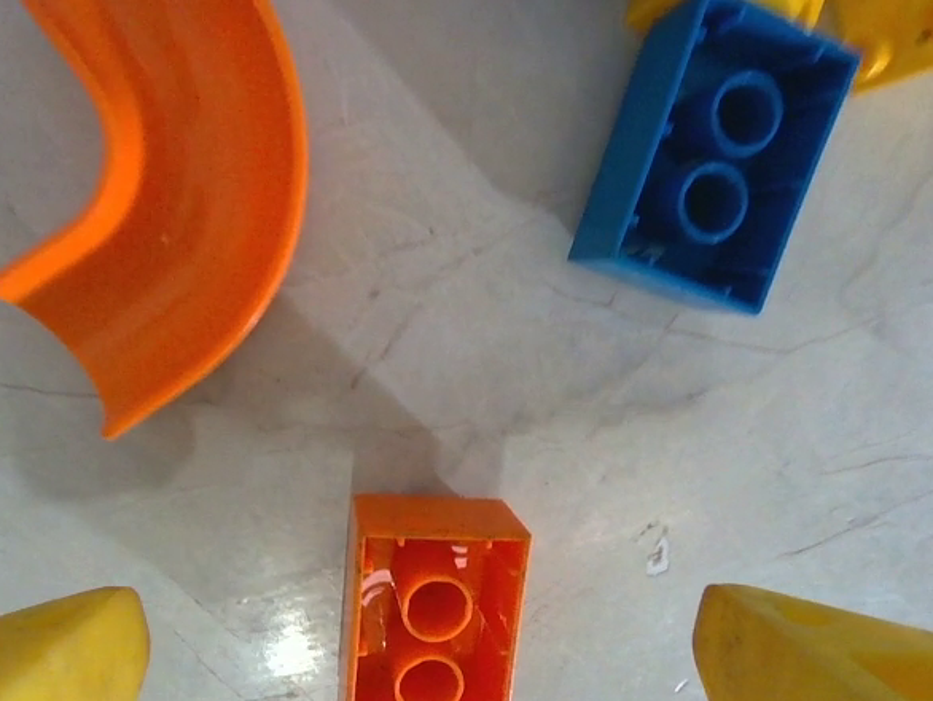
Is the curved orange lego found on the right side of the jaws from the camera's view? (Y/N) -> N
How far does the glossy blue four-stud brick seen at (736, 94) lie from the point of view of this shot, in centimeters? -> 11.0 centimetres
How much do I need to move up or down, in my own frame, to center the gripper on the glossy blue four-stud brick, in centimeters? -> 7.0 centimetres up
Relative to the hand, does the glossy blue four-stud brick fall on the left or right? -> right
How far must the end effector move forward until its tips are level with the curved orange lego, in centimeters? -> 3.6 centimetres
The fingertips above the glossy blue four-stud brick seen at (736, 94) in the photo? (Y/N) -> N
